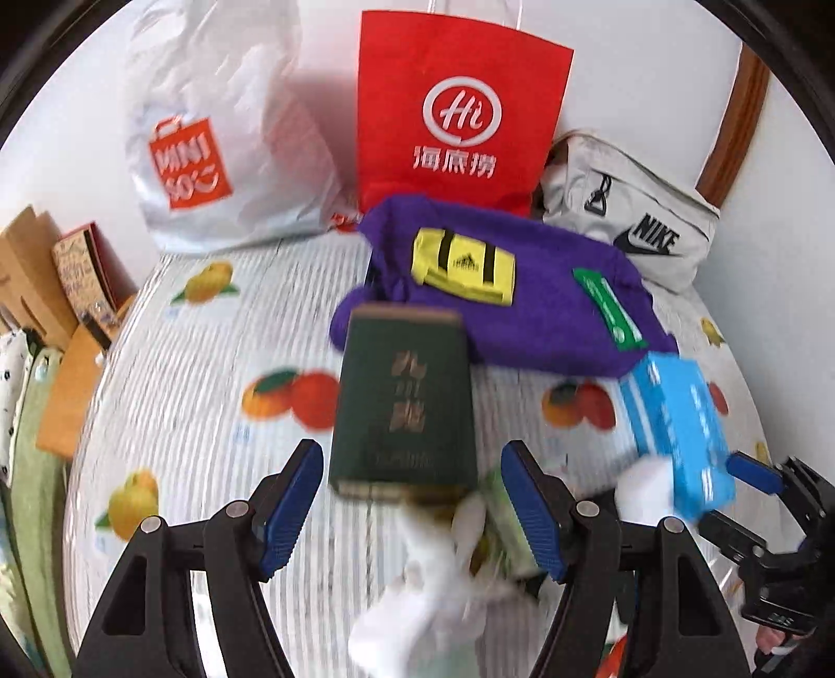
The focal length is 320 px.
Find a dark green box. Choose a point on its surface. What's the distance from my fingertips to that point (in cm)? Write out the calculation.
Where the fingertips would meet: at (411, 445), depth ≈ 13.1 cm
Dark green box: at (403, 401), depth ≈ 17.6 cm
Ahead = object depth − fingertip depth = 17.6 − 13.1 = 4.5 cm
Right of the fingertips ≈ -0.4 cm
Down from the fingertips ≈ -1.3 cm
Total distance = √(ahead² + right² + down²) = √(4.5² + (-0.4)² + (-1.3)²) = 4.7 cm
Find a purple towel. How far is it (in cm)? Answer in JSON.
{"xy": [523, 318], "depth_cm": 29.9}
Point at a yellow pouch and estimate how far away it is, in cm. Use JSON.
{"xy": [465, 266], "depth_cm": 31.0}
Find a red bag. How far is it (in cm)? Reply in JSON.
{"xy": [458, 115], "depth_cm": 26.7}
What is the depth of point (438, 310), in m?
0.219
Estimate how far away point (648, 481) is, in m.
0.162
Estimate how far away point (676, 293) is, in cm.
40.7
